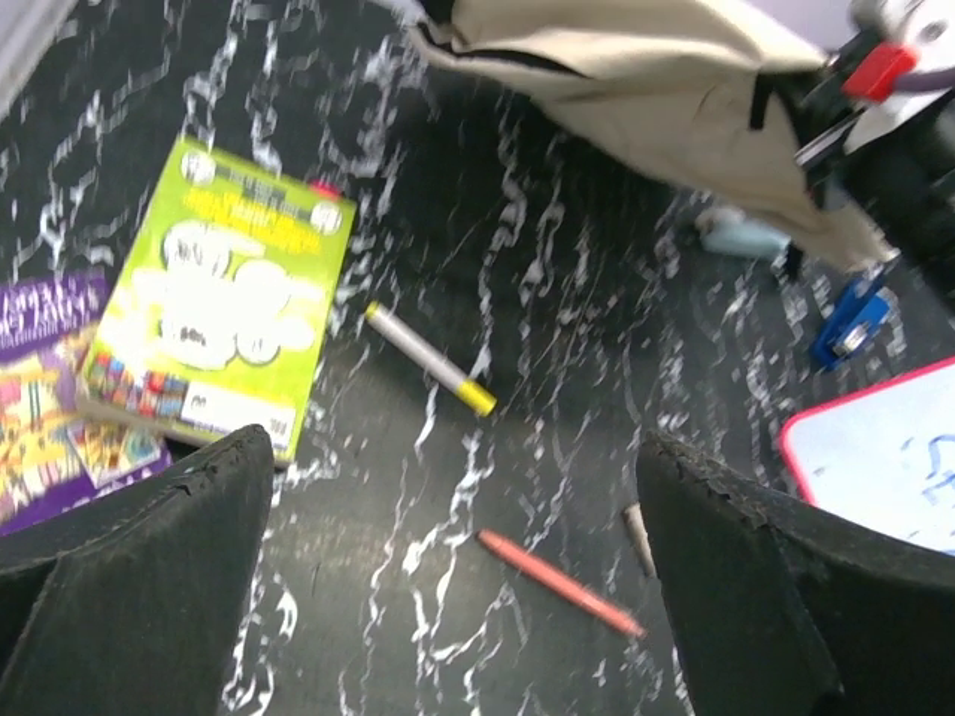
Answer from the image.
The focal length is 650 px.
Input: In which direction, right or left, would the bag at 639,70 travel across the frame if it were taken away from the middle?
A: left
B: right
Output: B
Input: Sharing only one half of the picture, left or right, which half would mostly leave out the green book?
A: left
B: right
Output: B
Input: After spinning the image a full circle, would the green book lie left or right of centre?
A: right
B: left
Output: B
